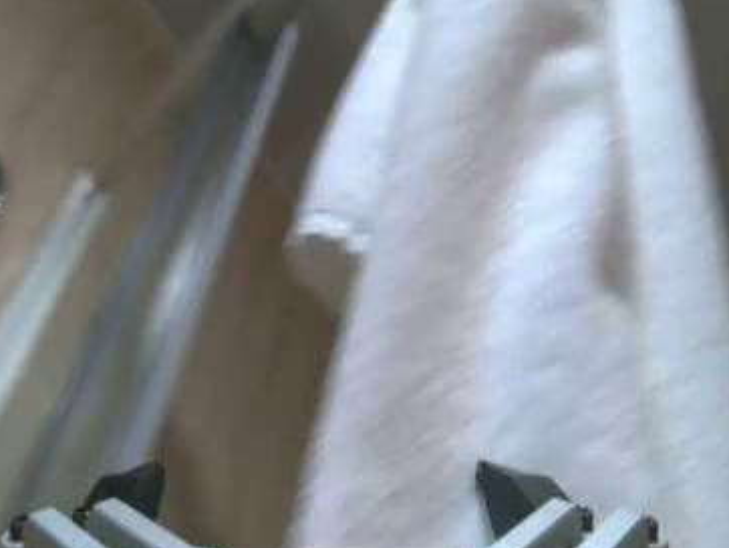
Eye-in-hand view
Is the distance from the camera to the spot at pixel (x=150, y=35) greater than the distance to the spot at pixel (x=65, y=321)?
A. No
B. Yes
Answer: B
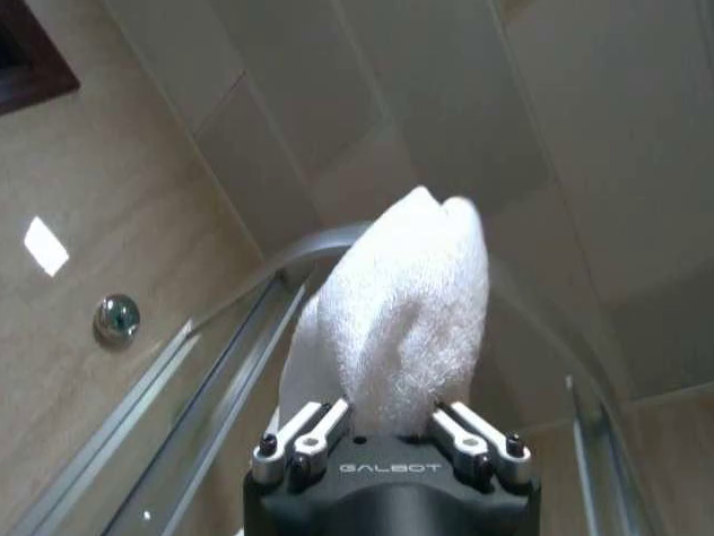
Is the distance from the camera to the spot at pixel (x=667, y=33) greater than the distance to the spot at pixel (x=537, y=433)?
A. No
B. Yes
Answer: A
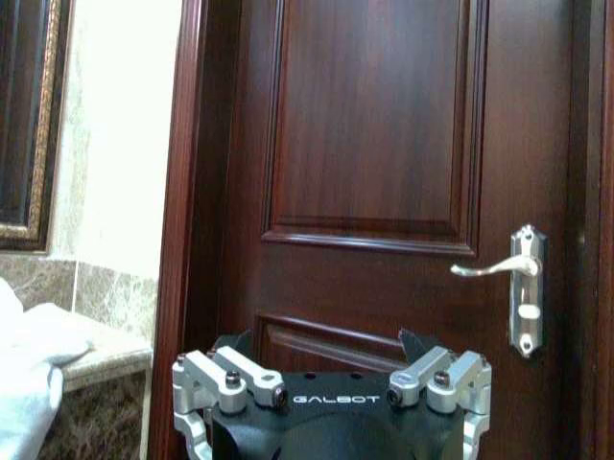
Is the distance from the camera to the spot at pixel (x=43, y=74) greater than the distance to the door at (x=326, y=339)?
A. Yes
B. No
Answer: A
